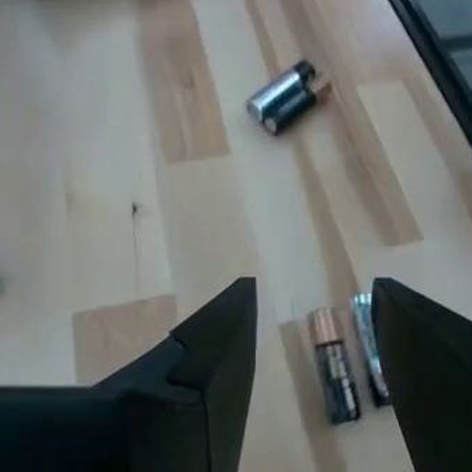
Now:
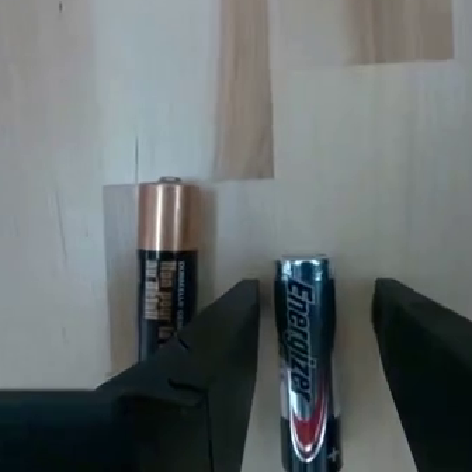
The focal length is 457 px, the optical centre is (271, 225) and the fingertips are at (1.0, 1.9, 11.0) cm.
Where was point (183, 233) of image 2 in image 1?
[335, 331]
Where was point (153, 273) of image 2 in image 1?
[331, 352]
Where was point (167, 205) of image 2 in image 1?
[325, 319]
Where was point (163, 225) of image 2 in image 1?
[326, 329]
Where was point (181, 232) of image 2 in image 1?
[335, 330]
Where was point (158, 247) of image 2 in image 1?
[327, 340]
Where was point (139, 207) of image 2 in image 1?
[309, 324]
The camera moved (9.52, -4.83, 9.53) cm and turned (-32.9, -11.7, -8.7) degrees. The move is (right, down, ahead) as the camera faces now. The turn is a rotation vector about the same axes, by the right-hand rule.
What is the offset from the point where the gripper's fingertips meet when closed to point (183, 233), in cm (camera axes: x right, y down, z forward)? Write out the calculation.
Same point in image 1: (335, 331)
Lens distortion: small
Corrected for the turn = (335, 331) rotated by (32.9, 11.7, 8.7) degrees = (443, 76)
Shift in x = 443 − 183 = 260 px
Pixels from centre = 443 − 271 = 172 px
Depth = (focal length × move right − pixels from centre × move ahead) / shift = (457 × 9.52 − 172 × 9.53) / 260 = (4350.64 − 1639.16) / 260 = 2711.48 / 260 = 10.4 cm
Right of the camera = (x − centre x) × depth / focal length = (183 − 271) × 10.4 / 457 = -2.0 cm
Down from the camera = (y − centre y) × depth / focal length = (233 − 225) × 10.4 / 457 = 0.2 cm
From the fingertips = (right, down, depth) − fingertips = (-2.0, 0.2, 10.4) − (1.0, 1.9, 11.0) = (-3.0, -1.7, -0.6) cm
Between the fingers? no
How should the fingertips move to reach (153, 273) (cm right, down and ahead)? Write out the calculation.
Same point in image 1: (331, 352)
Lens distortion: small
Corrected for the turn = (331, 352) rotated by (32.9, 11.7, 8.7) degrees = (432, 98)
Shift in x = 432 − 153 = 279 px
Pixels from centre = 432 − 271 = 161 px
Depth = (focal length × move right − pixels from centre × move ahead) / shift = (457 × 9.52 − 161 × 9.53) / 279 = (4350.64 − 1534.33) / 279 = 2816.31 / 279 = 10.1 cm
Right of the camera = (x − centre x) × depth / focal length = (153 − 271) × 10.1 / 457 = -2.6 cm
Down from the camera = (y − centre y) × depth / focal length = (273 − 225) × 10.1 / 457 = 1.1 cm
From the fingertips = (right, down, depth) − fingertips = (-2.6, 1.1, 10.1) − (1.0, 1.9, 11.0) = (-3.6, -0.8, -0.9) cm
Between the fingers? maybe
